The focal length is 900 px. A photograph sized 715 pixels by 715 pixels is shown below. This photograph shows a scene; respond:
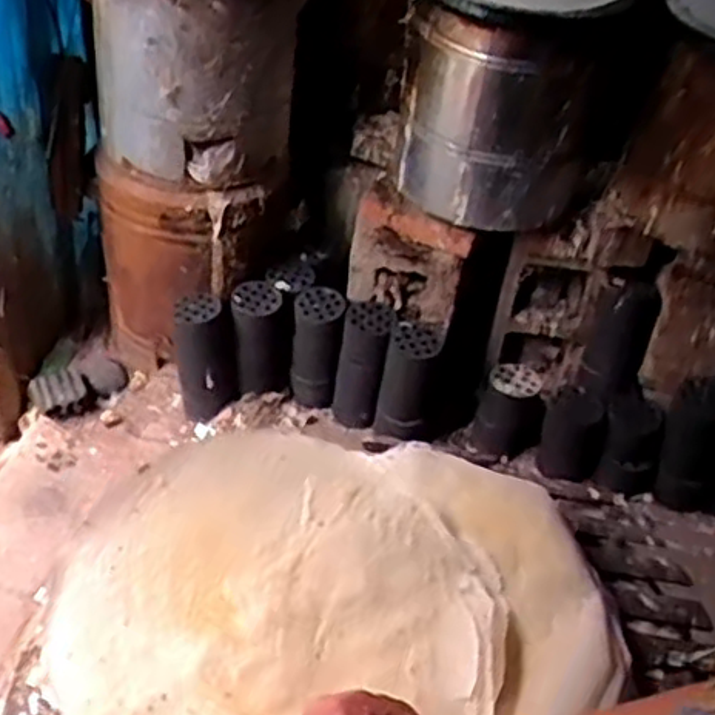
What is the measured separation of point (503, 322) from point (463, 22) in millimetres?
711

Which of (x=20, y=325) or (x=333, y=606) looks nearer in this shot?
(x=333, y=606)

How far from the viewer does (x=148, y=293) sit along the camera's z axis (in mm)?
1775

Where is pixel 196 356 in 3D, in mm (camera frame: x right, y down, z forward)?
(-321, -2, 1778)

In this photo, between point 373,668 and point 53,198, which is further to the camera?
point 53,198

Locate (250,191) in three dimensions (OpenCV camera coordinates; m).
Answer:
(-0.205, -0.316, 1.693)

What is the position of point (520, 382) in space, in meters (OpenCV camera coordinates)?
(0.323, 0.050, 1.804)

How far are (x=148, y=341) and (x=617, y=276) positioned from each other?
0.965 m

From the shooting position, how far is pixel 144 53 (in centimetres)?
145.6

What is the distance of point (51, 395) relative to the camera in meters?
1.802

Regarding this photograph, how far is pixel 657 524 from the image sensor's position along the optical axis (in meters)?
1.824

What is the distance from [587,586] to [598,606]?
0.023 metres

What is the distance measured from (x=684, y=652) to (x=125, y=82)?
1.233 m

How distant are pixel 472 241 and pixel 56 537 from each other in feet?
3.104

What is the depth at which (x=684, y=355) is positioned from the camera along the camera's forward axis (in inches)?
67.93

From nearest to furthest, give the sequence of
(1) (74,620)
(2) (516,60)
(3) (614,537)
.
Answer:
(1) (74,620)
(3) (614,537)
(2) (516,60)

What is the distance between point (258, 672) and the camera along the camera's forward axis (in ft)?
2.289

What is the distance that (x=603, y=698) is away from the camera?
28.22 inches

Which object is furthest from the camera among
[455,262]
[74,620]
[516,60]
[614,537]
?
[455,262]

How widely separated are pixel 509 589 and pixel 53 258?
4.424 feet

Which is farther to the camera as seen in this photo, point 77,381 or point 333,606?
point 77,381

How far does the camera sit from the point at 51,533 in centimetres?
164.2

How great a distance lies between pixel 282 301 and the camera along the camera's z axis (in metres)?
1.761
